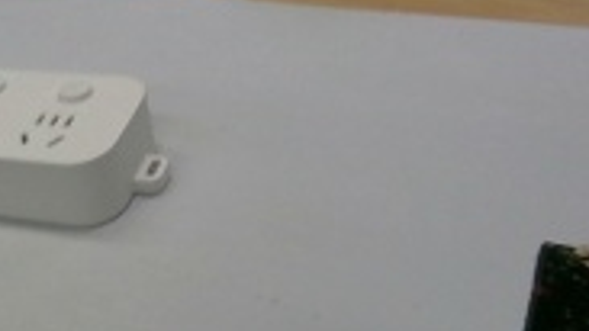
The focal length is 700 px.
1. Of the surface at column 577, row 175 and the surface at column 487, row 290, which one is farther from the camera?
surface at column 577, row 175
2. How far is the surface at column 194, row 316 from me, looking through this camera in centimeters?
22.9
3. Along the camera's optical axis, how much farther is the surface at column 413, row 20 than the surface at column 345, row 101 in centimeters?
7.4
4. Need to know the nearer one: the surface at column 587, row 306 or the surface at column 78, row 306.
surface at column 587, row 306
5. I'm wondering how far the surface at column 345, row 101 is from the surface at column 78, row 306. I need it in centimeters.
17.1
